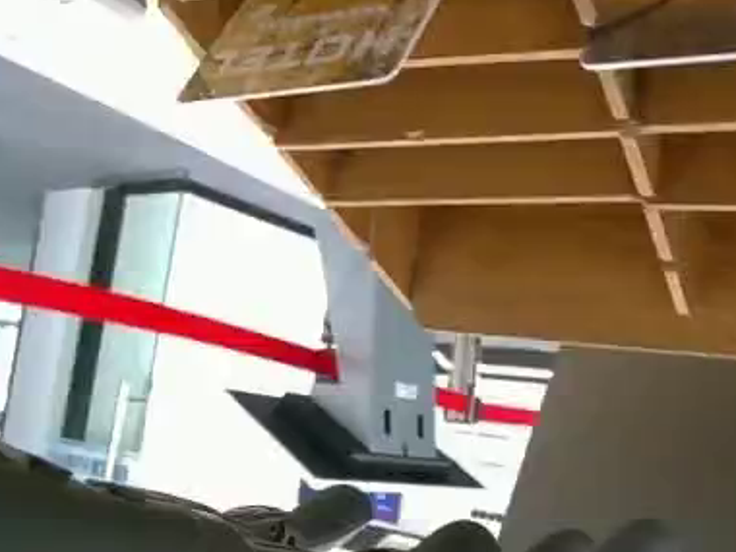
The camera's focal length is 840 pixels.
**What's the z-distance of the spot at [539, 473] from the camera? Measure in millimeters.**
Approximately 343 mm

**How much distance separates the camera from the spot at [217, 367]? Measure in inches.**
Approximately 158.7 in

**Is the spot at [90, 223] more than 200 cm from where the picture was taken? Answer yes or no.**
Yes

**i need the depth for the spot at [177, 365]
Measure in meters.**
Approximately 3.855 m

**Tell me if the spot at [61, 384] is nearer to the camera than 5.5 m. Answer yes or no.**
Yes

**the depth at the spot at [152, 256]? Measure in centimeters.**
Approximately 396.4 cm

